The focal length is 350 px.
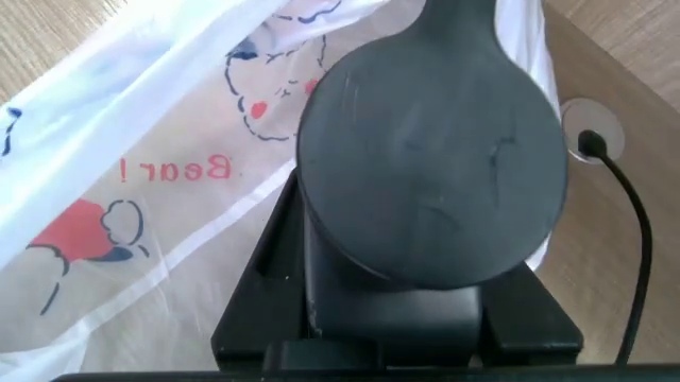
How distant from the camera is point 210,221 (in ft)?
0.710

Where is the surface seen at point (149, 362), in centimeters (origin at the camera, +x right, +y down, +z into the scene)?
(-10.5, 9.6, 19.2)

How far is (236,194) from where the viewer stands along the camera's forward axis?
22.4 centimetres

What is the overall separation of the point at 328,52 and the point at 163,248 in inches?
6.84

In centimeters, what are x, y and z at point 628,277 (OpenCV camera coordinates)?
(17.6, 5.3, 21.1)

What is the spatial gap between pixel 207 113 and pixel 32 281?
13.5 centimetres

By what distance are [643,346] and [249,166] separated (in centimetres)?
25.9

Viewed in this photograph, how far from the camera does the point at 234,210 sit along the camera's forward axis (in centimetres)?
22.1

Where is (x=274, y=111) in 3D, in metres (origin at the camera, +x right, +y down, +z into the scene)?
(-0.044, -0.054, 0.240)

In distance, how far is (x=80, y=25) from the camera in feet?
0.676

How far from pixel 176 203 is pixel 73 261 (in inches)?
2.49

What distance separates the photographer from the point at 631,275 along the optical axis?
0.693 ft

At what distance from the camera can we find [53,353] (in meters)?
0.185

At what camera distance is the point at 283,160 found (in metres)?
0.237

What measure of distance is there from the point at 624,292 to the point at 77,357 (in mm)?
314

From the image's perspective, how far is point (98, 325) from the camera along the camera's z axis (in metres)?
0.192

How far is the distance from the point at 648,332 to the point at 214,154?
28.2 centimetres

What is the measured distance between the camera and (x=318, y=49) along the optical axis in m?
0.249
